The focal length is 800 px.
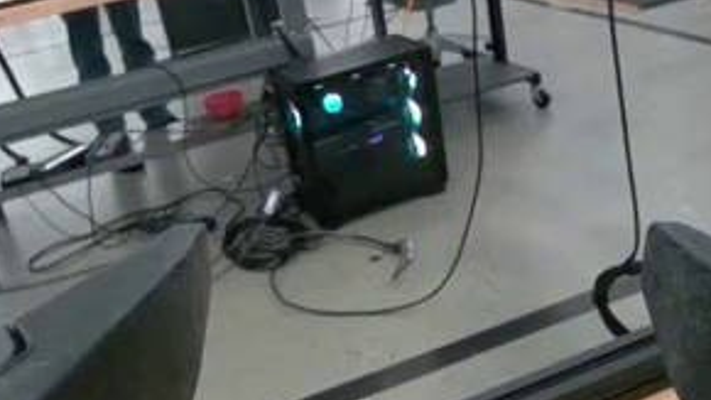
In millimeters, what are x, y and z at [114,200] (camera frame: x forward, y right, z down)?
(2464, -748, -4)

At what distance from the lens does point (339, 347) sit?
65.68 inches

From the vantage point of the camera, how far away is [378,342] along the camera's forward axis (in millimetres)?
1661

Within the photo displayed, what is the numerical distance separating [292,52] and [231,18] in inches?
12.45

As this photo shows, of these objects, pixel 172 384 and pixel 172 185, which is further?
pixel 172 185

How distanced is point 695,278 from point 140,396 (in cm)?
6.4

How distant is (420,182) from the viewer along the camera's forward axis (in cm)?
219.9

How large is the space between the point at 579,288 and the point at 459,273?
27.1 centimetres

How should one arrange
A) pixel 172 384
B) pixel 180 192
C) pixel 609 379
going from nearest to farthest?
pixel 172 384 < pixel 609 379 < pixel 180 192

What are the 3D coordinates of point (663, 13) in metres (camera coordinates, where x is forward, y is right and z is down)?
(3.207, 1.267, -0.769)

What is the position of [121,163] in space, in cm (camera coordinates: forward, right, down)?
(245.8, -72.6, -11.7)

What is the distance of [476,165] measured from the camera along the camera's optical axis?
90.88 inches

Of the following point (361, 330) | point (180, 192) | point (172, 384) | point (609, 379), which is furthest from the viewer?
point (180, 192)

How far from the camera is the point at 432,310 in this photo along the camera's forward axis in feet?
5.646

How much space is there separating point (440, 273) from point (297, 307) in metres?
0.331

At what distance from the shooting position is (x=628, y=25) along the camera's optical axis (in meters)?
3.157

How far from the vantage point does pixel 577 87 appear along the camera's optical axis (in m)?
2.687

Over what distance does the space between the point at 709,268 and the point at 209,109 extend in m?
2.747

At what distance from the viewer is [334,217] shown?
216.5cm

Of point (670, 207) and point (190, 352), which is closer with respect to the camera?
point (190, 352)

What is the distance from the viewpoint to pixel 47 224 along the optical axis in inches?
93.65

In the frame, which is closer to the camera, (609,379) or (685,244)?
(685,244)

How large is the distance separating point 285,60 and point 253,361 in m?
0.839
